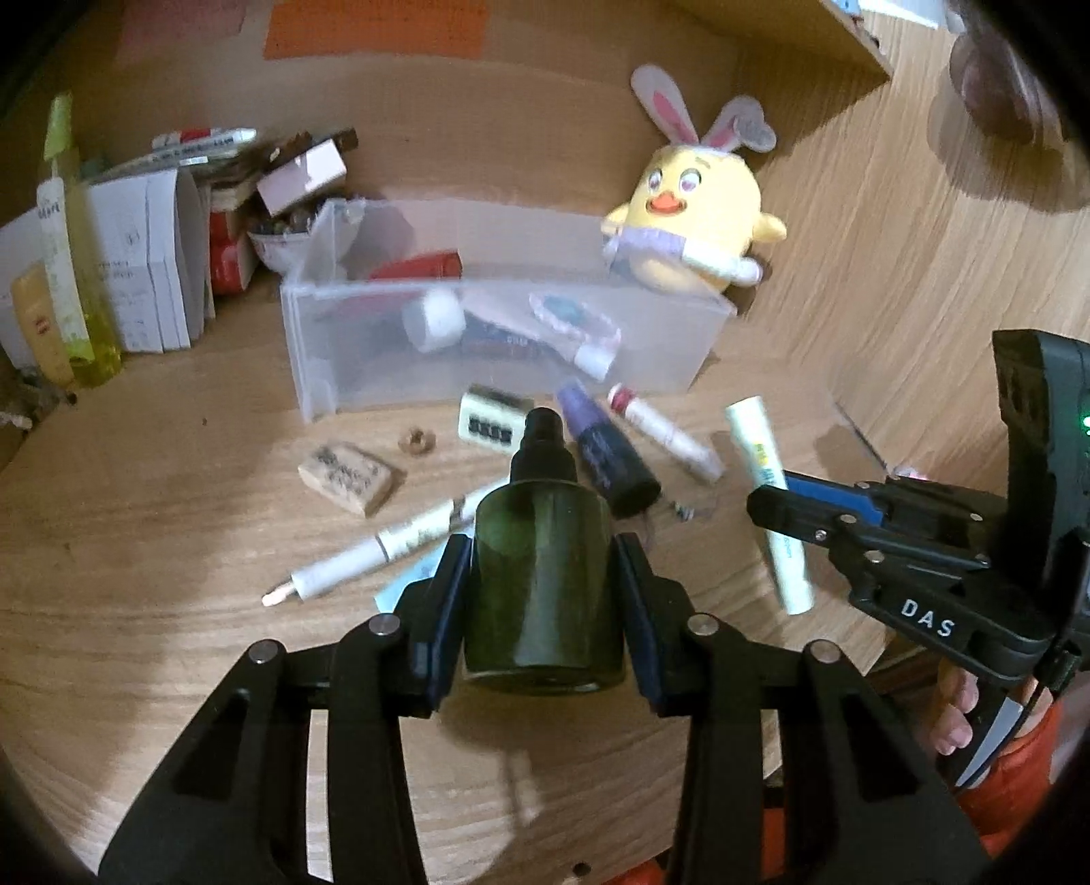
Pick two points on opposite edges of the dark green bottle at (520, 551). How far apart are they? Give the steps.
Physical size ≈ 3.5 cm
Opposite edges: (473, 553), (609, 549)
Size in pixels = √((609 − 473)² + (553 − 549)²) = 136 px
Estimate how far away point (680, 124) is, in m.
0.35
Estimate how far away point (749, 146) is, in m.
0.34
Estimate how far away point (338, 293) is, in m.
0.15
